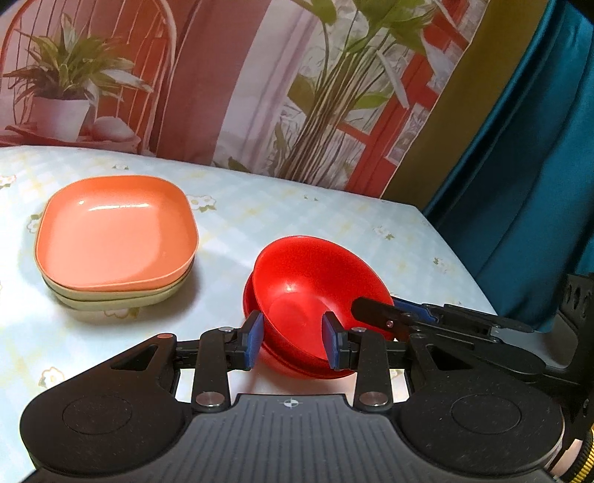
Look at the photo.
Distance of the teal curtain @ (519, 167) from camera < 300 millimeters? nope
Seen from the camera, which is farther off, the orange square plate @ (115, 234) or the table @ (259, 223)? the table
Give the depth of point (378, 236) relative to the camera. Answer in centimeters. 44.9 centimeters
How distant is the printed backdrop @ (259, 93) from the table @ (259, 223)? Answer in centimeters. 24.8 centimeters
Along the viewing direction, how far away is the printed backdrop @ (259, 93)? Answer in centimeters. 42.6 centimeters
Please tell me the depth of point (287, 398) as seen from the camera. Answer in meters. 0.062 meters
